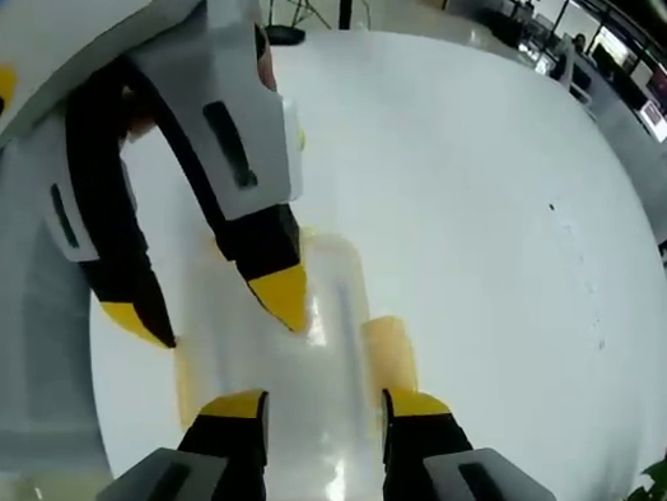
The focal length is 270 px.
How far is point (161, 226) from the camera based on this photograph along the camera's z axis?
238mm

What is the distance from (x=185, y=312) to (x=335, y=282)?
136 mm

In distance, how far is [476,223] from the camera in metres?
0.26

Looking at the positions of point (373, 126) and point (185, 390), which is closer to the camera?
point (185, 390)

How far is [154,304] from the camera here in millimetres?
103

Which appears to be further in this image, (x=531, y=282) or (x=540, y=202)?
(x=540, y=202)

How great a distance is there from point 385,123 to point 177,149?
30.4cm

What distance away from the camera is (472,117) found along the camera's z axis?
0.34 metres

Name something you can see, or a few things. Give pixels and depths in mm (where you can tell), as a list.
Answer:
- yellow side latch (390, 346)
- container (318, 370): 198 mm

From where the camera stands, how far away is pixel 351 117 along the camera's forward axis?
0.31m

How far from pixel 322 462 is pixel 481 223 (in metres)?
0.28

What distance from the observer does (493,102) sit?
37.6cm

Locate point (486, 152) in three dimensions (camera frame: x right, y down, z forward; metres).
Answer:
(0.212, -0.137, 0.312)

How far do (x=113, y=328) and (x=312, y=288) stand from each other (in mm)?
206

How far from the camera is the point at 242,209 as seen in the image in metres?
0.07

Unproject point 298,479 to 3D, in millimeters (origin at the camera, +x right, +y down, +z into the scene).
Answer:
(-26, 185, 158)

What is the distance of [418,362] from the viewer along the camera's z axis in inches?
8.03

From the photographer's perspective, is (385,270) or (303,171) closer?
(385,270)
